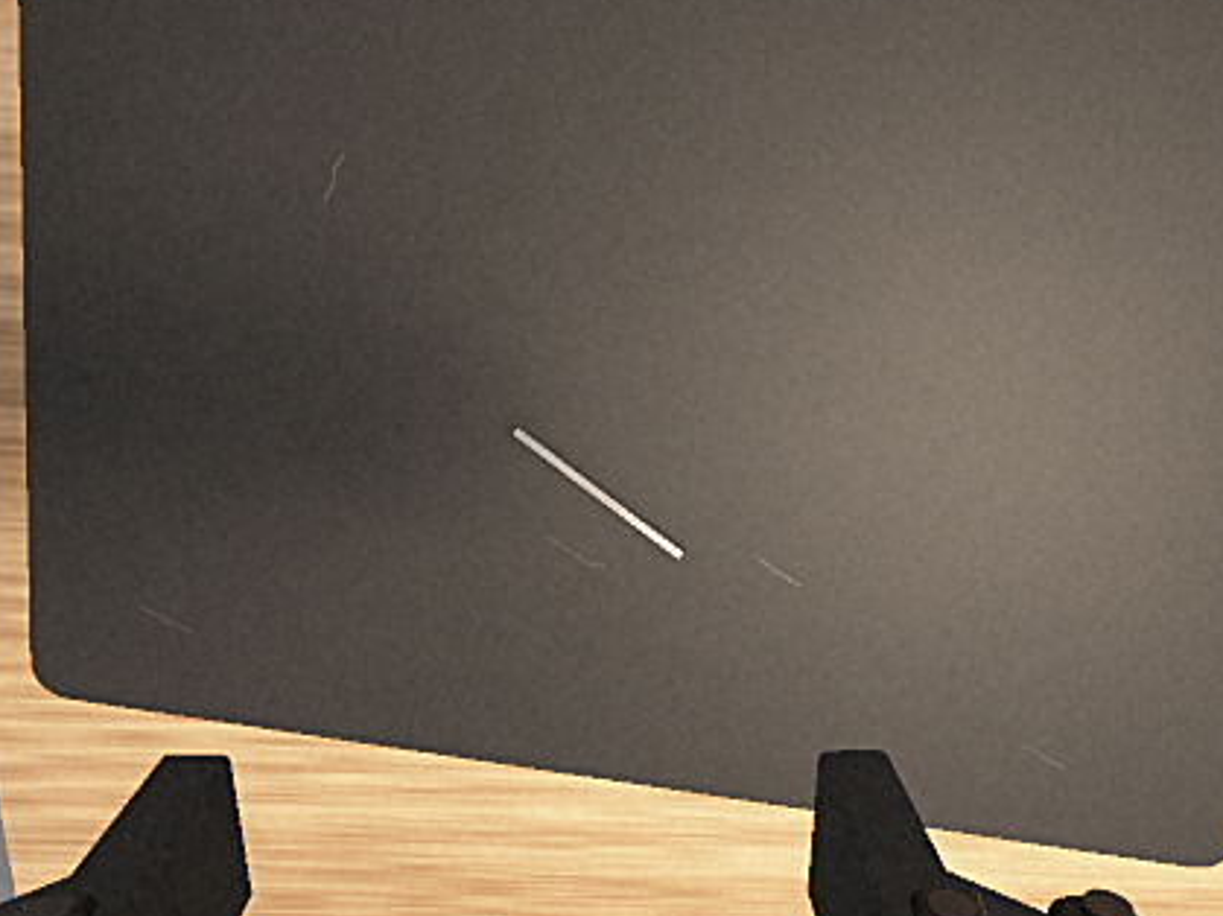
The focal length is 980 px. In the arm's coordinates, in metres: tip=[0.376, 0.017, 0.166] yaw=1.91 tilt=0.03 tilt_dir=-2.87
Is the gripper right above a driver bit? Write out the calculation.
Driver bit: at (596, 491)
Going straight down, the gripper lands at: (564, 516)
Gap right in the picture: about 0.008 m
Gap up in the picture: about 0.009 m
Picture right, in the arm's axes = (cos(yaw), sin(yaw)) = (cos(1.91), sin(1.91)) = (-0.333, 0.943)
Picture up, in the arm's axes = (-sin(yaw), cos(yaw)) = (-0.943, -0.333)
Move = gap right * picture right + gap up * picture up = 0.008 * (-0.333, 0.943) + 0.009 * (-0.943, -0.333) = (-0.011, 0.005) m
Goal = tip + move = (0.376, 0.017) + (-0.011, 0.005) = (0.365, 0.022) m
Length of the move = sqrt((-0.011)^2 + 0.005^2) = 0.012 m
Lined up (within 0.02 m)? 0.012 < 0.02, so yes
